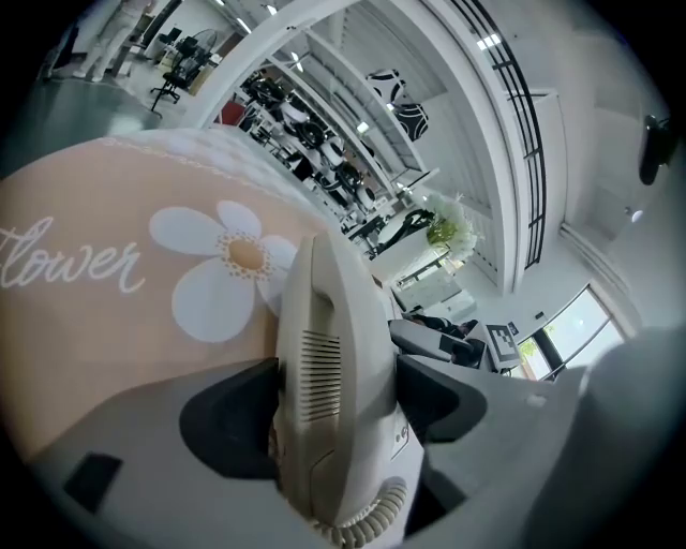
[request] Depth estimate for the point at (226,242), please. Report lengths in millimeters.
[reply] Roughly 141 millimeters.
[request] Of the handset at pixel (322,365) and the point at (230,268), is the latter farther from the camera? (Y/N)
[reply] Y.
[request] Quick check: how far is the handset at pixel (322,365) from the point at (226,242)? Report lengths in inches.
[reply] I'd say 5.7 inches.
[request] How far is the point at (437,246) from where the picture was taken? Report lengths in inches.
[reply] I'd say 12.0 inches.
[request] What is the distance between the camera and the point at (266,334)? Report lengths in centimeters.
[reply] Looks like 12.6 centimeters.
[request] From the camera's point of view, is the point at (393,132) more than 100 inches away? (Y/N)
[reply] N.
